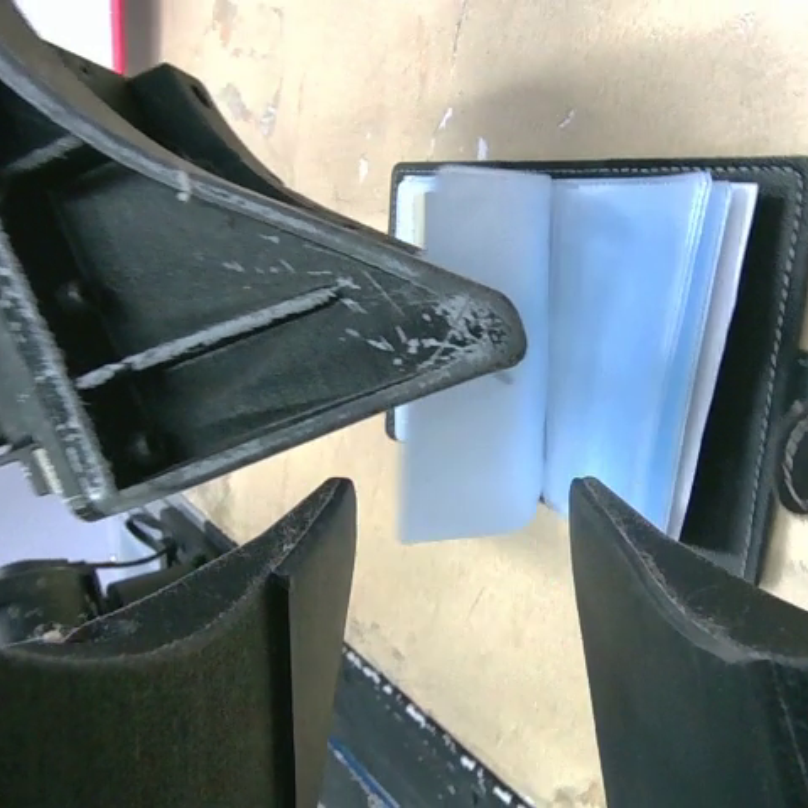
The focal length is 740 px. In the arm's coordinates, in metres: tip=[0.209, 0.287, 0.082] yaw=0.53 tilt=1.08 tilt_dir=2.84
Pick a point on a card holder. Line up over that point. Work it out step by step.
Card holder: at (795, 430)
Spot straight below the gripper: (644, 450)
Error right in the picture: about 0.051 m
Error up in the picture: about 0.016 m
Picture right, in the arm's axes = (cos(yaw), sin(yaw)) = (cos(0.53), sin(0.53)) = (0.863, 0.506)
Picture up, in the arm's axes = (-sin(yaw), cos(yaw)) = (-0.506, 0.863)
Move = error right * picture right + error up * picture up = 0.051 * (0.863, 0.506) + 0.016 * (-0.506, 0.863) = (0.036, 0.040) m
New position = tip + move = (0.209, 0.287) + (0.036, 0.040) = (0.245, 0.327) m
Distance to move = sqrt(0.036^2 + 0.040^2) = 0.054 m
Lined up before the move (within 0.02 m)? 0.054 >= 0.02, so no
